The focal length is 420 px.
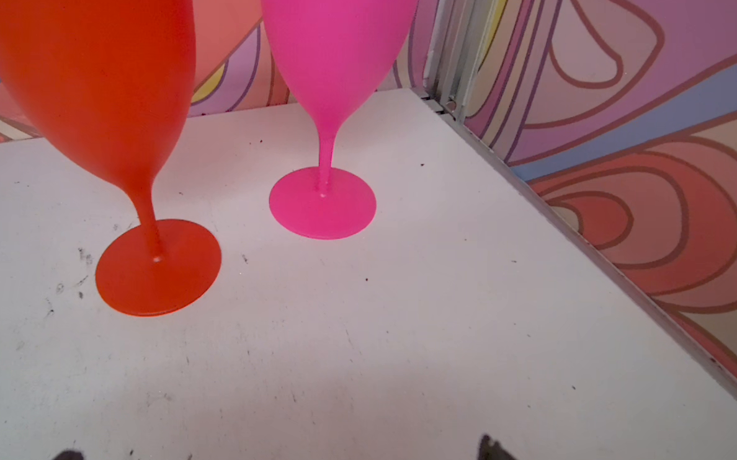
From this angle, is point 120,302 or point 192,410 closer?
point 192,410

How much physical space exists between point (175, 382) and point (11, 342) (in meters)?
0.093

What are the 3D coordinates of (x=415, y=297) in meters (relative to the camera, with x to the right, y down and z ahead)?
(0.023, 0.036, 0.245)

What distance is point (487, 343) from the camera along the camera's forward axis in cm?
23.1

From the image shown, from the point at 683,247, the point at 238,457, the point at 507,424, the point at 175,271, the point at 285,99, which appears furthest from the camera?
the point at 285,99

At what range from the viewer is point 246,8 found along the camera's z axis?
0.365 meters

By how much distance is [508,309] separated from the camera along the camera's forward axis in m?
0.250

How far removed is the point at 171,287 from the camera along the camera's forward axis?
0.723 feet

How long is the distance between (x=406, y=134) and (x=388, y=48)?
165 mm

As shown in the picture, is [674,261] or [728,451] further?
[674,261]

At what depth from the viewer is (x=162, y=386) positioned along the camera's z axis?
0.181 m

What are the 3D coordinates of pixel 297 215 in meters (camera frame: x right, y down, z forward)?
(-0.050, -0.009, 0.280)

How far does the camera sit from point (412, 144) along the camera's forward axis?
362mm

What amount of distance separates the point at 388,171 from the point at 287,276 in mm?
128

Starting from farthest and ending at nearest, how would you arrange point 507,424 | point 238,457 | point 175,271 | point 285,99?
point 285,99 > point 175,271 > point 507,424 > point 238,457

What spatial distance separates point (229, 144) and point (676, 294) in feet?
1.082

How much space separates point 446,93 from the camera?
1.547 feet

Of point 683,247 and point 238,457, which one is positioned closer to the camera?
point 238,457

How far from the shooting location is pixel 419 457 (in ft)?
0.600

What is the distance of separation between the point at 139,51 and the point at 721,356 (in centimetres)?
36.0

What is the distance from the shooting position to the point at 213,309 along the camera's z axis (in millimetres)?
217

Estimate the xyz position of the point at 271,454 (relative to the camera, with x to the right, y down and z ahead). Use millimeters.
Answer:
(-42, 90, 171)

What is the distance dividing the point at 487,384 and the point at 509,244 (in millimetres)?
100
